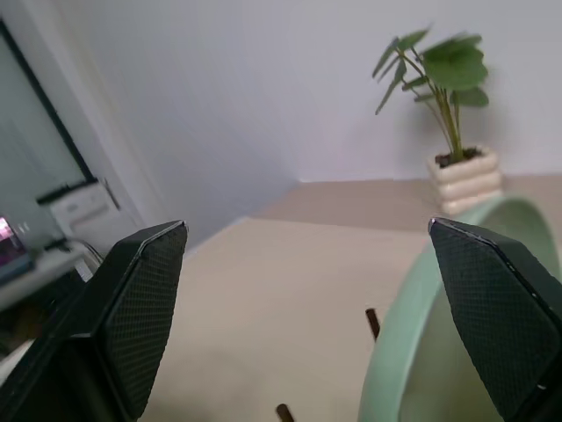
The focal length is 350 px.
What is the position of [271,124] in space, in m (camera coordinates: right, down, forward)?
(-0.012, -0.219, 0.884)

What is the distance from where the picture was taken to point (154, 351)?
0.076 metres

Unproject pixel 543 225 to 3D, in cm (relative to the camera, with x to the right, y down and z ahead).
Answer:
(11.2, 0.6, 14.3)

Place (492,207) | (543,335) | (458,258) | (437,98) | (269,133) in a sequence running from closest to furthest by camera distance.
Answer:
(543,335)
(458,258)
(492,207)
(437,98)
(269,133)

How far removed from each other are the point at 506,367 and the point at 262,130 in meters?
0.883

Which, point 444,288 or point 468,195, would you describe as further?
point 468,195

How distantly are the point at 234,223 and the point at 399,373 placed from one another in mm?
725

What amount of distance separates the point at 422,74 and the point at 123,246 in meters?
0.564

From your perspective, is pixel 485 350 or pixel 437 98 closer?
pixel 485 350

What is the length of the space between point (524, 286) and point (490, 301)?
11 mm

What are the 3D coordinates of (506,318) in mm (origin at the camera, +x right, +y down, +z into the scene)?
(46, 22, 69)

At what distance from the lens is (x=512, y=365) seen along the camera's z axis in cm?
6.7

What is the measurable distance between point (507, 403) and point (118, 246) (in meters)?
0.086

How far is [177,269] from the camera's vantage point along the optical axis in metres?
0.094

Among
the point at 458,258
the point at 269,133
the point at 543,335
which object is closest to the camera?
the point at 543,335

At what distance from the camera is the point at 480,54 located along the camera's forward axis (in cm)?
46.8

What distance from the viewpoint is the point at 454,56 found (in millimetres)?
474

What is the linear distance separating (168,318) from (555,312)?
79 mm

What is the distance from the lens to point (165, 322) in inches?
3.22

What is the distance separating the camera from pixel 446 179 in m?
0.521

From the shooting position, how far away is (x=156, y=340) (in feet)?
0.251

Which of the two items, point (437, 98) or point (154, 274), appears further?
point (437, 98)

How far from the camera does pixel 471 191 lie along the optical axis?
51.7cm
